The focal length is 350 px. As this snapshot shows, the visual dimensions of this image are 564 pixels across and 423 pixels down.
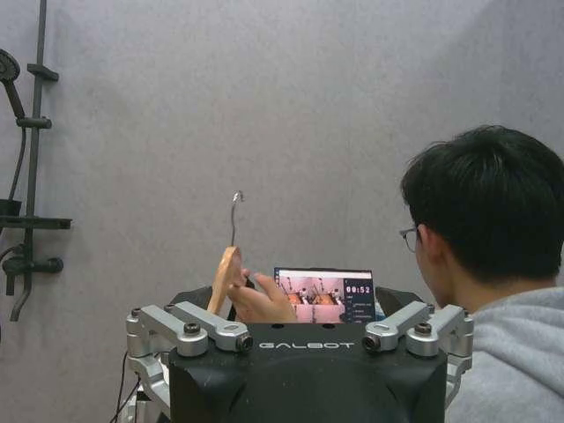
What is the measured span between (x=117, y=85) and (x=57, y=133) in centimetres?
30.2

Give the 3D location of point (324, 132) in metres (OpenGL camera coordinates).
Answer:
(0.189, 0.332, -1.403)

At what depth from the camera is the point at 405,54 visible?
4.674 feet

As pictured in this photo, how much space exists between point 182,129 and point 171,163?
141mm

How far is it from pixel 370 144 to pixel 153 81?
907mm

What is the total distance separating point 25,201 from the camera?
1.317 metres

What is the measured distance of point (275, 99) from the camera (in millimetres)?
1393

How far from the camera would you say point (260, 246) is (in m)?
1.384

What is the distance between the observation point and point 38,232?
52.57 inches

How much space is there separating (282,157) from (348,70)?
0.453 meters

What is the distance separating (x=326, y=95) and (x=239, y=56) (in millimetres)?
385

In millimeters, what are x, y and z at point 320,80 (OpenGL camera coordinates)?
(172, 546, -1404)

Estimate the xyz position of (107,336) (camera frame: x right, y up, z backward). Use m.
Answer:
(-0.668, -0.478, -1.345)

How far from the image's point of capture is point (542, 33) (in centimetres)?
125.6

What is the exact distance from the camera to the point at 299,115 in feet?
4.586

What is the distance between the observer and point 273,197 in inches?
54.66

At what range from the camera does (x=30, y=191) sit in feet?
4.185

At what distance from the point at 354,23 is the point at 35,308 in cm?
171.1
